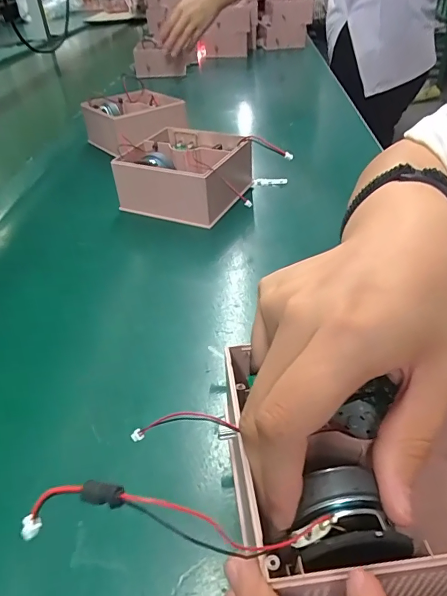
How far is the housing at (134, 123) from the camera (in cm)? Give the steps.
Edge pixels: (86, 130), (186, 110)
Real span ≈ 13.6 cm
Apparent span = √((186 - 86)² + (130 - 110)²) = 102 px
Focal length ≈ 430 px
Distance from the camera = focal length · real span / apparent span = 430 · 13.6 / 102 = 57.3 cm
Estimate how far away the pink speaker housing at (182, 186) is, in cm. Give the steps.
Edge pixels: (114, 178), (253, 178)
Real span ≈ 13.7 cm
Apparent span = 253 - 114 = 139 px
Distance from the camera = focal length · real span / apparent span = 430 · 13.7 / 139 = 42.4 cm
